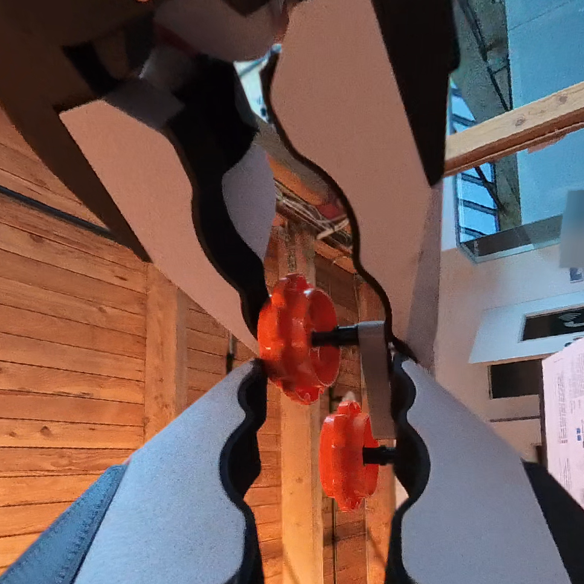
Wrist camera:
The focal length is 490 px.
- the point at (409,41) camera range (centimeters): 10
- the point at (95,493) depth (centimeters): 8
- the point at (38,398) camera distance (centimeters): 234
